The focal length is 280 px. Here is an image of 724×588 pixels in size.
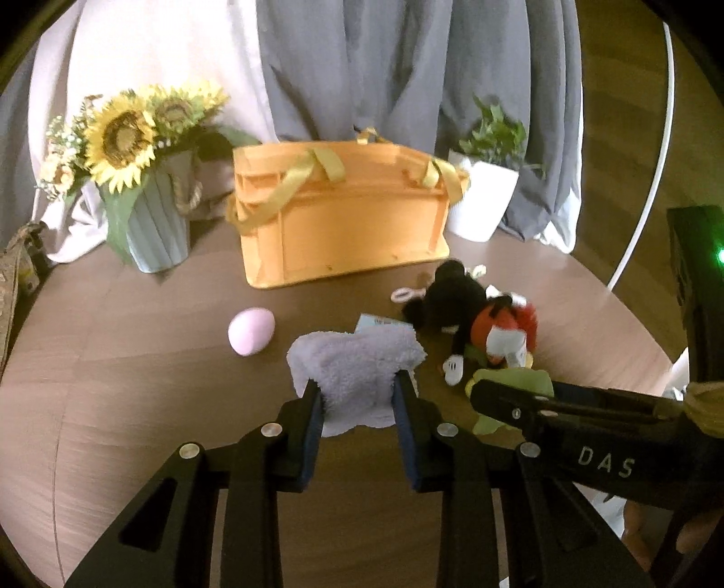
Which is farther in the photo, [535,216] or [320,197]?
[535,216]

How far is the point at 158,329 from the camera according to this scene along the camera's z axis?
0.250 meters

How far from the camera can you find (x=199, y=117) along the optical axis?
0.203 m

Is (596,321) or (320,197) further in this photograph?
(596,321)

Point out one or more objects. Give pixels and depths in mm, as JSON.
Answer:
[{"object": "lilac fluffy cloth", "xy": [355, 368], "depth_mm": 103}]

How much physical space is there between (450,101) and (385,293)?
18.65 inches

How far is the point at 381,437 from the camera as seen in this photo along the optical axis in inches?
7.87

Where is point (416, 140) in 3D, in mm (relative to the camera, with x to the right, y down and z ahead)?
(109, -319, 458)

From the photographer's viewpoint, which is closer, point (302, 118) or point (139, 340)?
point (139, 340)

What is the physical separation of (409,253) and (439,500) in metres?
0.309

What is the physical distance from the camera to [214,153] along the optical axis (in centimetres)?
36.4

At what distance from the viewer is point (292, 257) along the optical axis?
308mm

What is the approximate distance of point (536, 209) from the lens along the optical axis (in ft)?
1.656

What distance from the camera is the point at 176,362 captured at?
0.735ft

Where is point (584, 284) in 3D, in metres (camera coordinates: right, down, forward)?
(0.473, -0.048, 0.441)

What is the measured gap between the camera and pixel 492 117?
0.383 m

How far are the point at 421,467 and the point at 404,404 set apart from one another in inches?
1.08

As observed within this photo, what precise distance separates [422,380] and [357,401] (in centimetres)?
15.5
